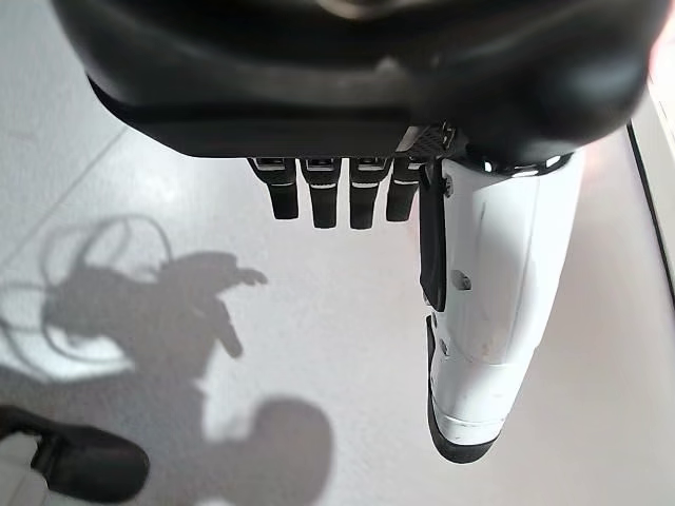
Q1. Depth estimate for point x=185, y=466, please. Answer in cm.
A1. 34.3 cm

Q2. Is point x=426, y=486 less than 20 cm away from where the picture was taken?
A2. no

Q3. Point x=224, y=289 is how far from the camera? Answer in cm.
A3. 40.9 cm

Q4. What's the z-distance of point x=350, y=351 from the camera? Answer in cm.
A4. 48.2 cm

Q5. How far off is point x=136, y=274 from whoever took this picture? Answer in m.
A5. 0.364 m

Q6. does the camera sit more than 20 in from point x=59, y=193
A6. no

